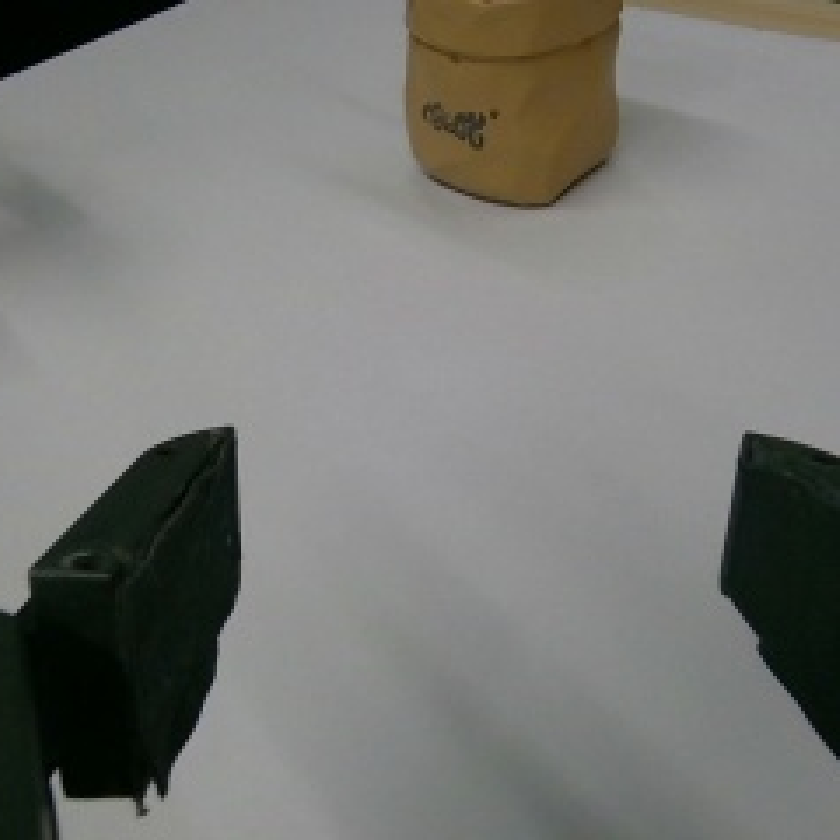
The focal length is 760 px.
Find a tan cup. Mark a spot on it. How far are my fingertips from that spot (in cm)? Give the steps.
Where the fingertips would meet: at (468, 464), depth: about 11.2 cm
Tan cup: at (509, 85), depth: about 26.4 cm
Forward = object depth - fingertip depth = 26.4 - 11.2 = 15.2 cm
Right of the fingertips: about 2.6 cm
Down from the fingertips: about -12.3 cm
Distance = sqrt(forward^2 + right^2 + down^2) = sqrt(15.2^2 + 2.6^2 + (-12.3)^2) = 19.7 cm
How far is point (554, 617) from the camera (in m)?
0.177
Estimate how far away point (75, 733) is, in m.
0.070
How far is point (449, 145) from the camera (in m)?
0.294
